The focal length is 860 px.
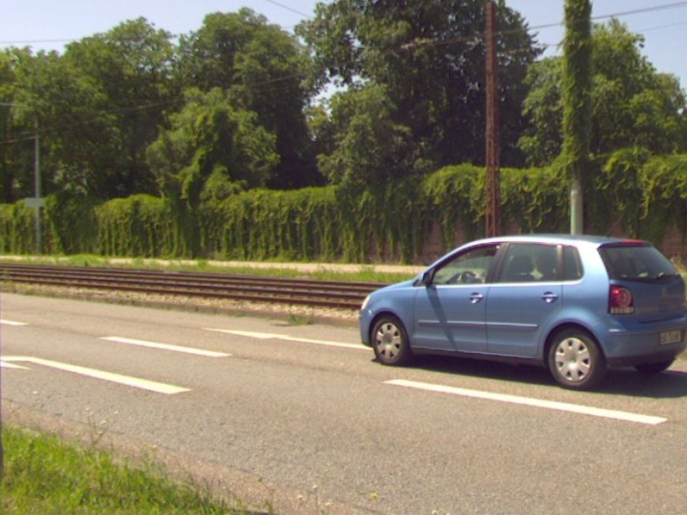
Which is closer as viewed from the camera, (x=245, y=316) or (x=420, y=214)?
(x=245, y=316)

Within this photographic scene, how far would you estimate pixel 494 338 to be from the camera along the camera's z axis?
27.9 ft

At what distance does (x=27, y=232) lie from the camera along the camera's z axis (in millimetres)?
54398

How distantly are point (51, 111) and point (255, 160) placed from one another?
1224cm

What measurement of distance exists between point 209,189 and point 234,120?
8139mm

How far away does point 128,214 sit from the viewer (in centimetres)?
4478

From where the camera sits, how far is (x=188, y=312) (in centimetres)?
1744

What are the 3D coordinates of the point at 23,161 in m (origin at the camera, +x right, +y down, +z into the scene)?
(-22.57, -6.76, 64.56)

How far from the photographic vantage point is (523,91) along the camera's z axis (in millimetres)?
34855

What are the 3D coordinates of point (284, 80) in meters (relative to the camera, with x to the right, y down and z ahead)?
(-3.39, -10.16, 51.08)

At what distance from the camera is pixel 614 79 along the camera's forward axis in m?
29.9

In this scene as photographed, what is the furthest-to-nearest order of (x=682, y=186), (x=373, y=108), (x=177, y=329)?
(x=373, y=108), (x=682, y=186), (x=177, y=329)

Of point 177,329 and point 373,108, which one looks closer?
point 177,329

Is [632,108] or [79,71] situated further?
[79,71]

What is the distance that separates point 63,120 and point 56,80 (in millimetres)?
2460

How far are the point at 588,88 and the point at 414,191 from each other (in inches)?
304

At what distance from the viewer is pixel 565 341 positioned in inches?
309

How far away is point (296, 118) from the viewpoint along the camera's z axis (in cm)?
5209

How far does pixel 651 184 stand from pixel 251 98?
3116 centimetres

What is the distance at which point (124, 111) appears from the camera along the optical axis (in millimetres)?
53200

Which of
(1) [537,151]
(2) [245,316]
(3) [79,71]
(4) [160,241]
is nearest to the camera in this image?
(2) [245,316]

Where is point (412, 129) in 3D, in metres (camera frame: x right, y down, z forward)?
(2.72, -4.85, 33.37)

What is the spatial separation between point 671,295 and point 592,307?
0.78m
